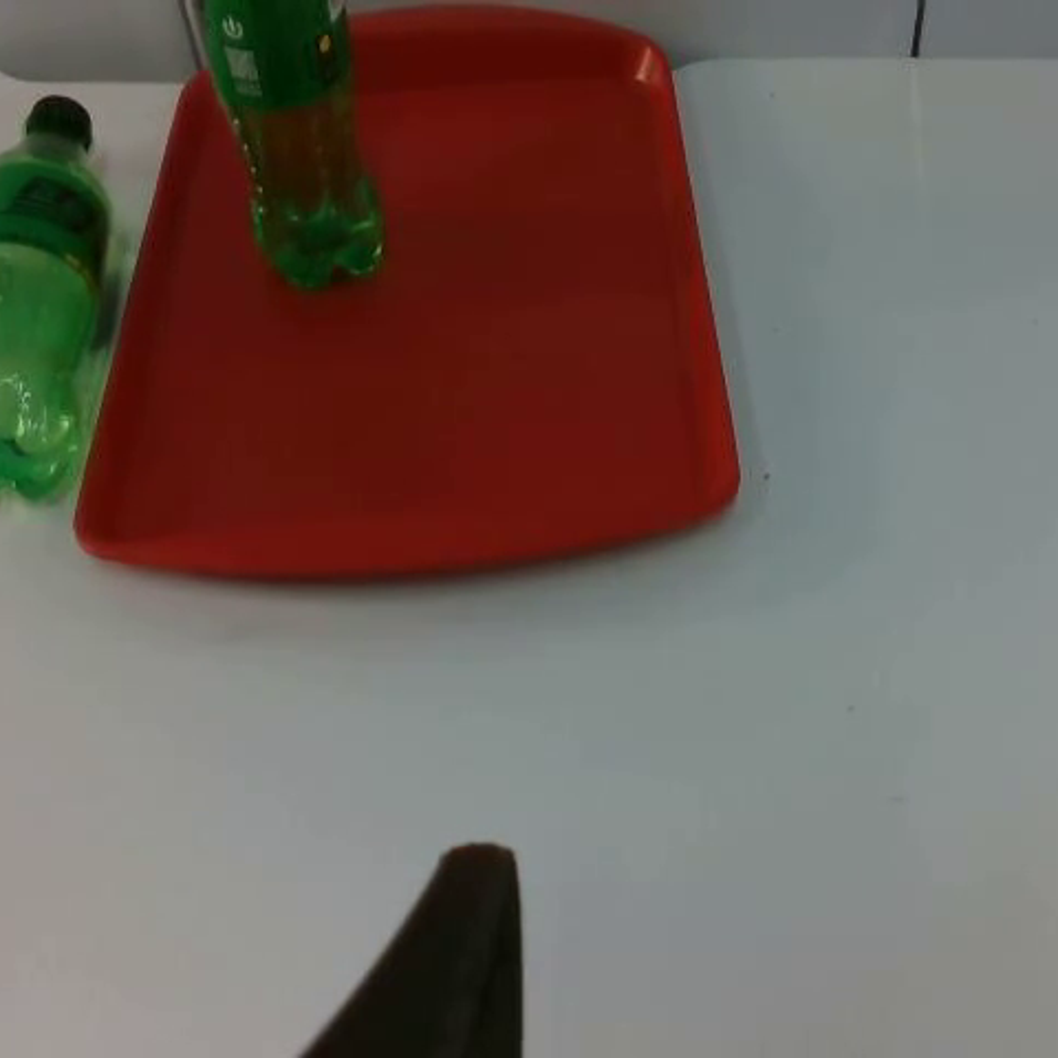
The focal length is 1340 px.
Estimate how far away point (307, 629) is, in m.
0.490
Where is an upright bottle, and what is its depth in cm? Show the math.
Pixel: (305, 135)
Edge pixels: (240, 148), (356, 128)
Span in pixels = sqrt((356 - 240)**2 + (148 - 128)**2) = 118 px
Actual span ~ 4.8 cm
Depth = focal length * actual span / span in pixels = 1340 * 4.8 / 118 = 54.5 cm
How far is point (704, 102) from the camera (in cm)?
70.3
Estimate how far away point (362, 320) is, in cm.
59.8
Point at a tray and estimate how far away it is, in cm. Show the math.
Pixel: (490, 373)
Edge pixels: (126, 312), (705, 272)
Span in pixels = sqrt((705 - 126)**2 + (312 - 272)**2) = 580 px
Actual span ~ 25.5 cm
Depth = focal length * actual span / span in pixels = 1340 * 25.5 / 580 = 58.9 cm
